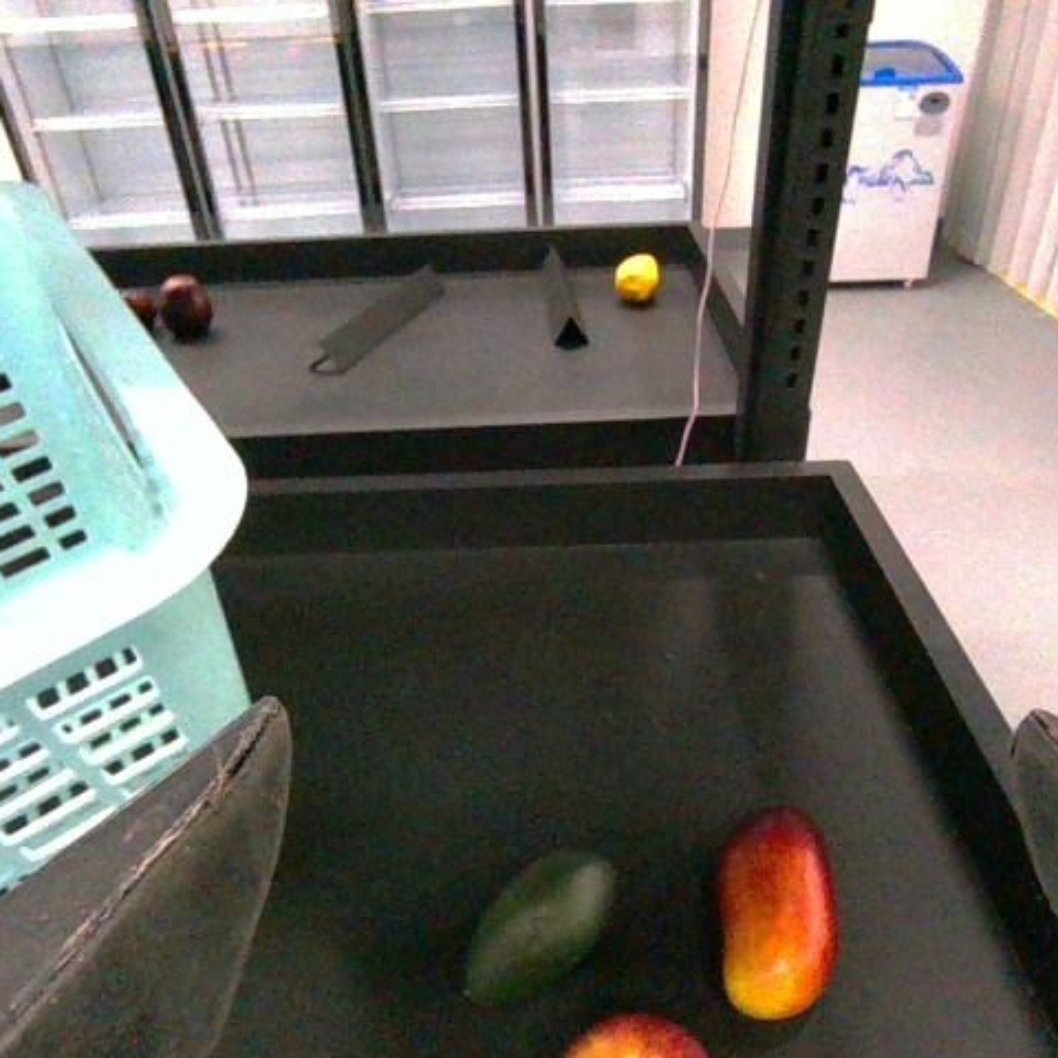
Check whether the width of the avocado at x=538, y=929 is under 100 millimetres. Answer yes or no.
Yes
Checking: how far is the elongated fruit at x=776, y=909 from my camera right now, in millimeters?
463
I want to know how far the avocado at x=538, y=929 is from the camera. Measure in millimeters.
460
